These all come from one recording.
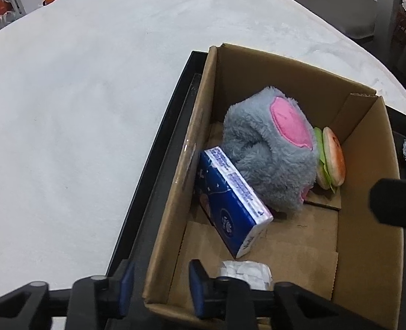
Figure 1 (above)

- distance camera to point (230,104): 0.259 m.
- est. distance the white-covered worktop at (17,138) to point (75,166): 0.105 m.
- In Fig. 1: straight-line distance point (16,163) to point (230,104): 0.245 m.
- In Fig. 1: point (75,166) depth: 0.266 m.
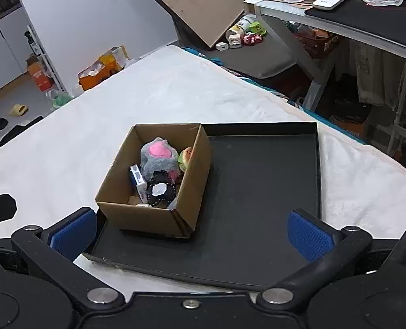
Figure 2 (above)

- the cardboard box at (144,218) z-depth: 0.477 m.
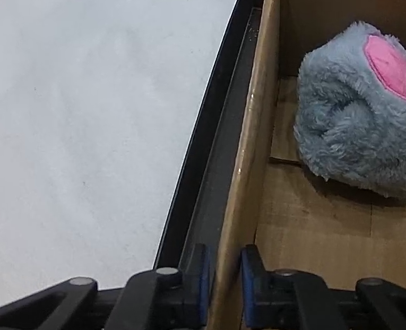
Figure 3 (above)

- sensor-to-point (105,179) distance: 0.278 m.
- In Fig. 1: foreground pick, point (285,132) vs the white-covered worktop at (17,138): Point (285,132).
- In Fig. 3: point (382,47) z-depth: 0.191 m.
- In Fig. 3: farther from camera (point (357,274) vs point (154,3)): Point (154,3).
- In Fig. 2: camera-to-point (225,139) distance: 0.661 m.
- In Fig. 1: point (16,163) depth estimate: 0.267 m.
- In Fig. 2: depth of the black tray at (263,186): 0.552 m.
